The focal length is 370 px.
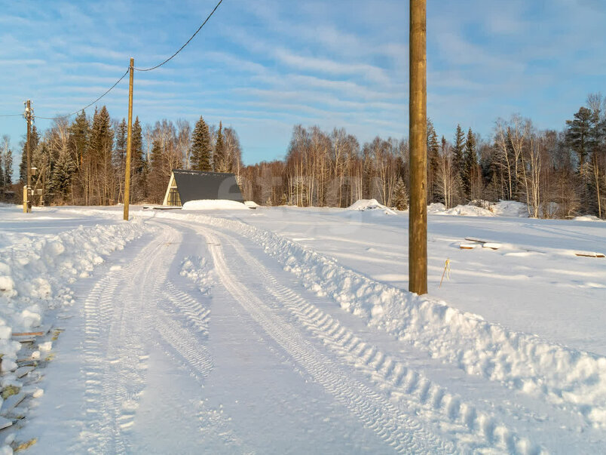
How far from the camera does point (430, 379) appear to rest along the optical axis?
3658mm

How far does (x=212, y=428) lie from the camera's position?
2814mm

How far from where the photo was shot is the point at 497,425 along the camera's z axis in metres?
2.92

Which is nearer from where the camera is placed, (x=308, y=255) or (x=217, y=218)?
(x=308, y=255)

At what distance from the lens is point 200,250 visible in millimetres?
11775

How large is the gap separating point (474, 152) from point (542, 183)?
21274 mm

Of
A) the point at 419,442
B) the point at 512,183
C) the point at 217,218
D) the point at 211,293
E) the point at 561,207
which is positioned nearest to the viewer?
the point at 419,442

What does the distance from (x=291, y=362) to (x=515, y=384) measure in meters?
2.23

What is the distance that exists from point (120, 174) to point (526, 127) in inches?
2194

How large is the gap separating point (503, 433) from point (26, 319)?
17.6 feet

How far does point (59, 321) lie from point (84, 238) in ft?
22.9

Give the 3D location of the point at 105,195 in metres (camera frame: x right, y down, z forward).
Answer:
(-29.30, -4.71, 54.75)

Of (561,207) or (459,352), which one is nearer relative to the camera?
(459,352)

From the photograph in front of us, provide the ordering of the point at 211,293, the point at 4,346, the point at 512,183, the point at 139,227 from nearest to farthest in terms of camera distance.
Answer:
the point at 4,346 < the point at 211,293 < the point at 139,227 < the point at 512,183

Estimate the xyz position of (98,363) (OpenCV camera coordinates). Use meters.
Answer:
(-2.10, 1.39, 3.78)

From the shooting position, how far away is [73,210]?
37992 mm

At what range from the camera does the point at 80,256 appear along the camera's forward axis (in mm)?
9008

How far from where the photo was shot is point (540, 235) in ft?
49.9

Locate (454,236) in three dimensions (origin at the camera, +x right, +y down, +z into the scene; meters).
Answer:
(6.42, 0.38, 15.65)

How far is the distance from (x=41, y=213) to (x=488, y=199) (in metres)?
53.9

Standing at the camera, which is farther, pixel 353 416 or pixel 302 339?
pixel 302 339

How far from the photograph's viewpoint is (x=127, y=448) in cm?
256

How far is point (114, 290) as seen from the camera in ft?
22.0
